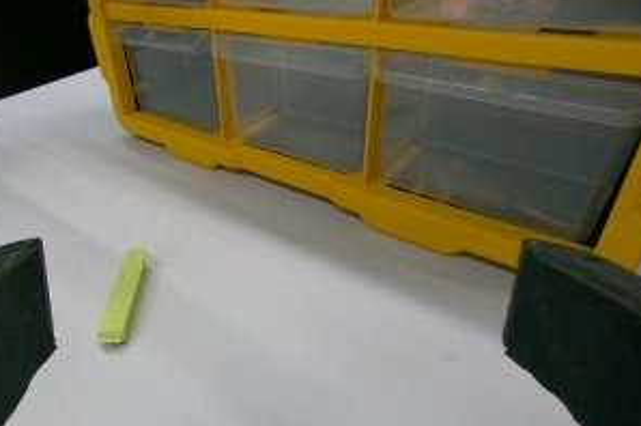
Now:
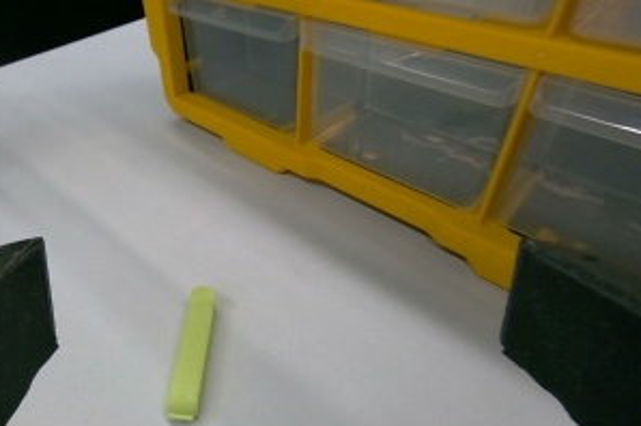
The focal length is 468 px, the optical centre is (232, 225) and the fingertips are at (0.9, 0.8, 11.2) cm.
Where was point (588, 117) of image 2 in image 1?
[412, 76]
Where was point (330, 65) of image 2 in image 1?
[239, 67]
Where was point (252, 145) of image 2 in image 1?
[189, 147]
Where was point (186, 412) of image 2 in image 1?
[114, 336]
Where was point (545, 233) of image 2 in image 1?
[420, 187]
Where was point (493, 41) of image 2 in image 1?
[342, 29]
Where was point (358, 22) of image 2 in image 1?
[252, 29]
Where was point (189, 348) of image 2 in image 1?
[120, 290]
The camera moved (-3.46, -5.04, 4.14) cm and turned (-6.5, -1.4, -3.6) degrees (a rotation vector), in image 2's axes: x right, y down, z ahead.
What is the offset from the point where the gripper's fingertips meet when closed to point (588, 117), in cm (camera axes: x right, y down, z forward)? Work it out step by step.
In image 1: (412, 76)
Lens distortion: small
Corrected for the turn = (412, 76) rotated by (6.5, 1.4, 3.6) degrees = (445, 26)
Parallax in x = 445 − 588 = -143 px
Pixels from centre = 445 − 232 = 213 px
Depth = (focal length × move right − pixels from centre × move ahead) / parallax = (468 × (-3.46) − 213 × 4.14) / (-143) = (-1619.28 − 881.82) / (-143) = -2501.1 / (-143) = 17.5 cm
Right of the camera ≈ 13.5 cm
Down from the camera ≈ -4.1 cm
Offset = (right, down, depth) − fingertips = (13.5, -4.1, 17.5) − (0.9, 0.8, 11.2) = (12.6, -4.9, 6.3) cm
Between the fingers? no
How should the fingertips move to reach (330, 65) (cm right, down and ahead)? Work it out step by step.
In image 1: (239, 67)
Lens distortion: small
Corrected for the turn = (239, 67) rotated by (6.5, 1.4, 3.6) degrees = (263, 6)
Parallax in x = 263 − 330 = -67 px
Pixels from centre = 263 − 232 = 31 px
Depth = (focal length × move right − pixels from centre × move ahead) / parallax = (468 × (-3.46) − 31 × 4.14) / (-67) = (-1619.28 − 128.34) / (-67) = -1747.62 / (-67) = 26.1 cm
Right of the camera = (x − centre x) × depth / focal length = (330 − 232) × 26.1 / 468 = 5.5 cm
Down from the camera = (y − centre y) × depth / focal length = (65 − 225) × 26.1 / 468 = -8.9 cm
Offset = (right, down, depth) − fingertips = (5.5, -8.9, 26.1) − (0.9, 0.8, 11.2) = (4.6, -9.7, 14.9) cm
Between the fingers? no
